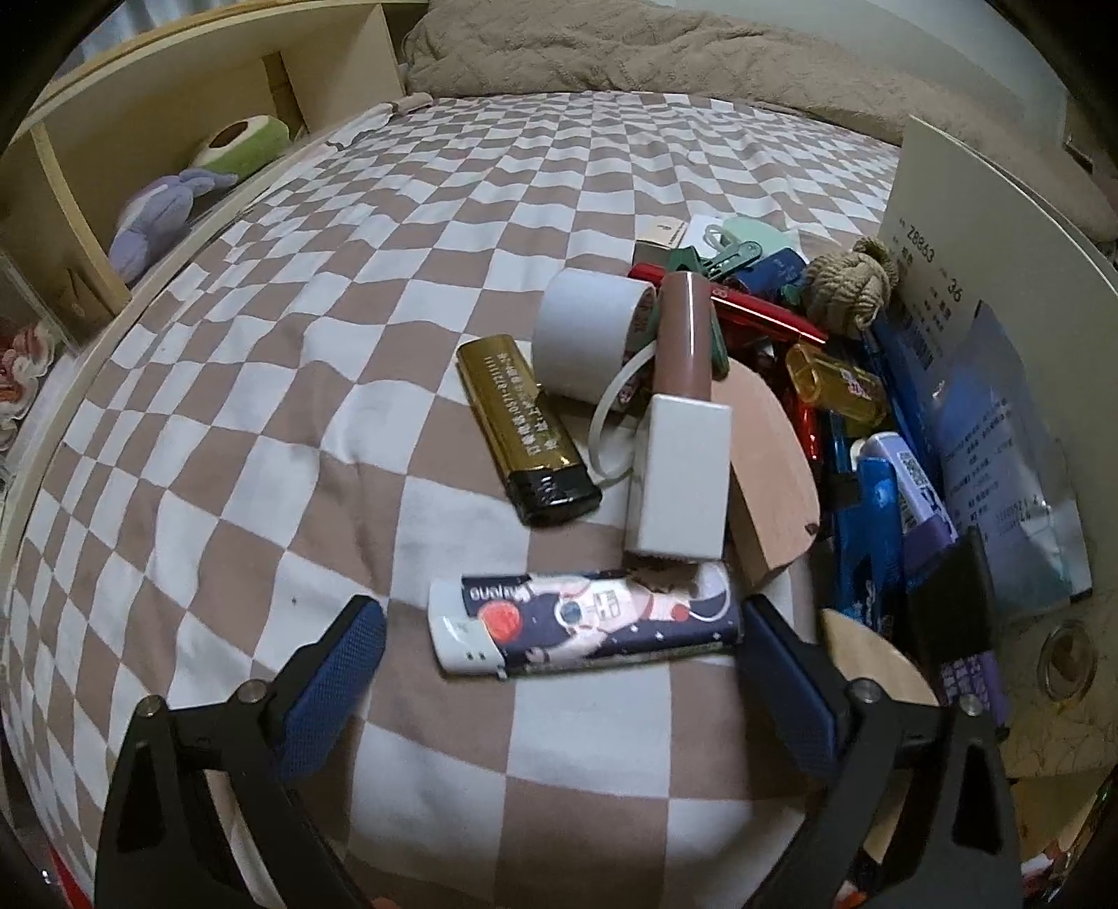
The physical width of the gold lighter seen at column 549, row 484 comes out to 2.3 cm.
Looking through the camera, the checkered bedspread seen at column 277, row 449 is about 13.9 cm away.
Looking through the camera, the gold lighter seen at column 549, row 484 is about 12.3 cm away.
